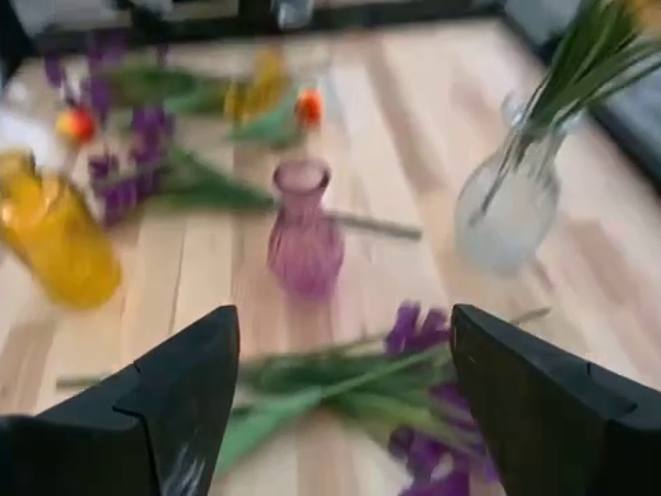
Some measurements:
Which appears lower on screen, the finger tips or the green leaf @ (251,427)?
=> the green leaf @ (251,427)
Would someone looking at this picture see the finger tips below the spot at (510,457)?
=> no
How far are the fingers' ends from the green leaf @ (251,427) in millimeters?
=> 201 mm
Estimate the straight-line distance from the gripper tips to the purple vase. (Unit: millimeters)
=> 222 mm
